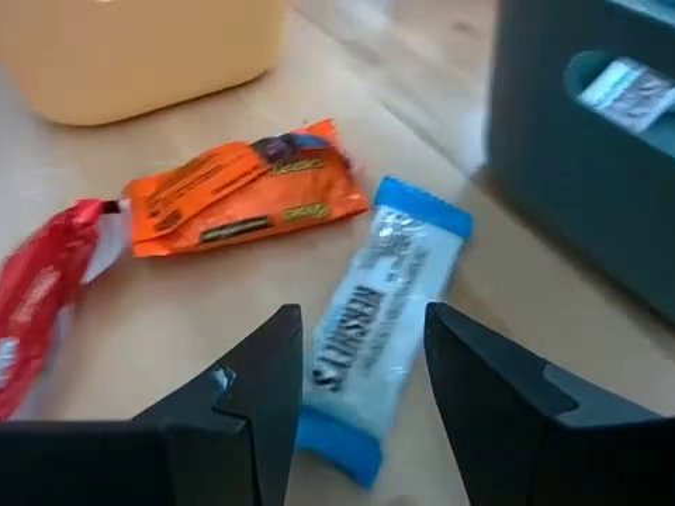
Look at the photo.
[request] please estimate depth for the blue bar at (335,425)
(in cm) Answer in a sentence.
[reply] Seen from the camera, the blue bar at (335,425) lies at a depth of 10.7 cm.
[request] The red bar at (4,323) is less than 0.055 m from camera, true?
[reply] nope
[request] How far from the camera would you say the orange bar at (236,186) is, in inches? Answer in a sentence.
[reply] The distance between the lens and the orange bar at (236,186) is 5.8 in.
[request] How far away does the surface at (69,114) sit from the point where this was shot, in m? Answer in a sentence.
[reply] The depth of the surface at (69,114) is 0.184 m.
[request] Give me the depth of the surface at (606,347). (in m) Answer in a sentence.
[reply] The range from the camera to the surface at (606,347) is 0.132 m.
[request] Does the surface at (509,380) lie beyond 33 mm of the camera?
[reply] yep
